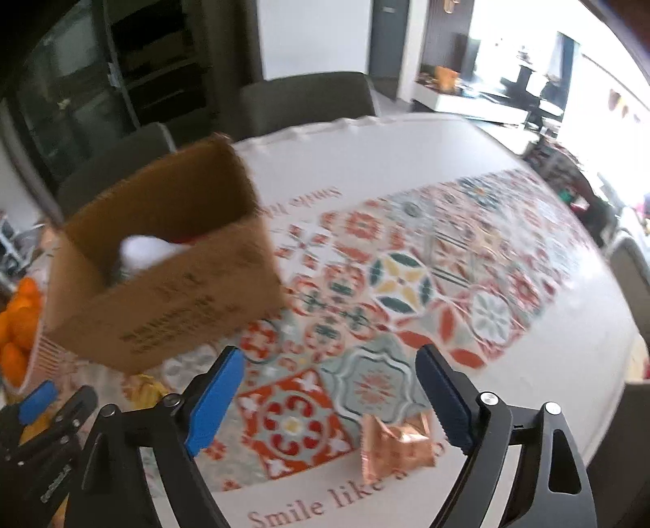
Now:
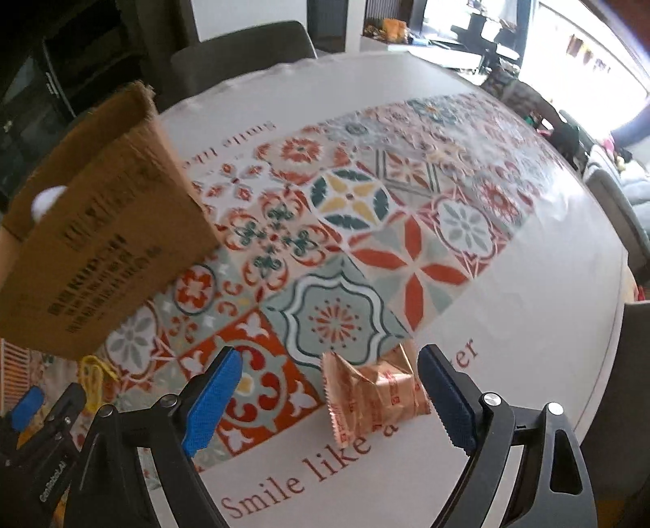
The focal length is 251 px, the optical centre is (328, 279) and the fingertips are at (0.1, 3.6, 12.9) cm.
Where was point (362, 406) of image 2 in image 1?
[387, 456]
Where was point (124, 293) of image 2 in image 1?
[194, 334]
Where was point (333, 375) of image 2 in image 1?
[369, 430]
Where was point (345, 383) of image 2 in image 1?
[377, 437]
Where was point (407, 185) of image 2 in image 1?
[449, 274]
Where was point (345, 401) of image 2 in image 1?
[374, 450]
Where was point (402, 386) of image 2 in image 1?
[419, 444]
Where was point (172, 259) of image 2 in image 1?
[244, 314]
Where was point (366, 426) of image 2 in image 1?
[386, 470]
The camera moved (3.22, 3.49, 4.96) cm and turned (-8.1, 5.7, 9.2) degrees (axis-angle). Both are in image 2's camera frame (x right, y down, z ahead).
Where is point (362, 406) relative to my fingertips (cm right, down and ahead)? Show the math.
Same point in image 1: (387, 456)
Lens distortion: too large to triangulate
Depth ≈ 15.1 cm
Right of the camera ≈ 2.3 cm
Down from the camera ≈ 8.5 cm
From the fingertips = (right, down, depth) - fingertips = (2.3, 8.5, 15.1) - (0.1, 3.6, 12.9) = (2.2, 4.9, 2.2) cm
Is that point where the fingertips would close? no
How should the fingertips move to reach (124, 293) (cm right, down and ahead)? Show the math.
Same point in image 1: (194, 334)
Lens distortion: too large to triangulate
Depth ≈ 16.8 cm
Right of the camera ≈ -18.1 cm
Down from the camera ≈ 1.2 cm
From the fingertips = (right, down, depth) - fingertips = (-18.1, 1.2, 16.8) - (0.1, 3.6, 12.9) = (-18.2, -2.4, 3.9) cm
Is that point where the fingertips would close? no
